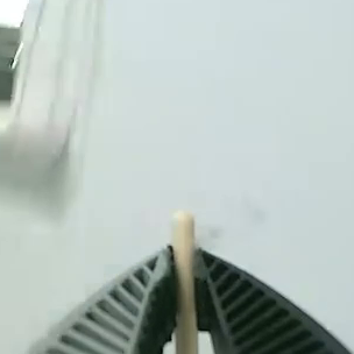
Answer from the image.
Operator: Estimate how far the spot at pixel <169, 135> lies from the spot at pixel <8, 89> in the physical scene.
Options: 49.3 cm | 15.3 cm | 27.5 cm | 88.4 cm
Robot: 15.3 cm
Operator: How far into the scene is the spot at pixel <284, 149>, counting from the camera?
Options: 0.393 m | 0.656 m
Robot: 0.393 m
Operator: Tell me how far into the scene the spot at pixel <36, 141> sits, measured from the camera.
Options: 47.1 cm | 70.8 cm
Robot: 47.1 cm
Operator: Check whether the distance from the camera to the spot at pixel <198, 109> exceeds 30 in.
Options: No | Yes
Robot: No
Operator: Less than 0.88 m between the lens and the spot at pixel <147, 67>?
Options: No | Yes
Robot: Yes
